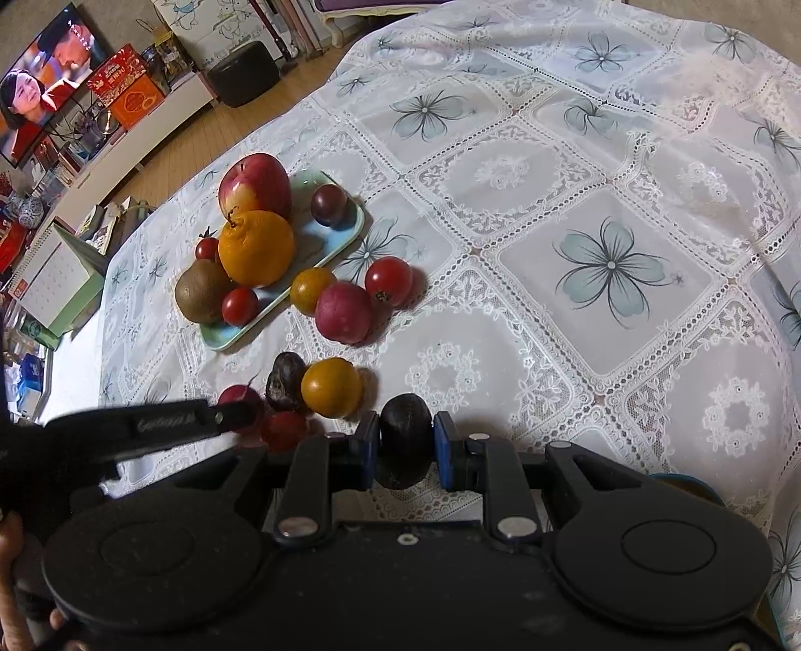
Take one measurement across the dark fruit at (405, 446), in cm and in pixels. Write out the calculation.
Physical size ~ 3.7 cm
Edge pixels: (403, 489), (409, 393)
Size in pixels = sqrt((409 - 403)**2 + (489 - 393)**2) = 96 px
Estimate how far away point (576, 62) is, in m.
0.340
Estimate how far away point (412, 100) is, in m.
0.336
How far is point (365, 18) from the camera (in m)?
1.727
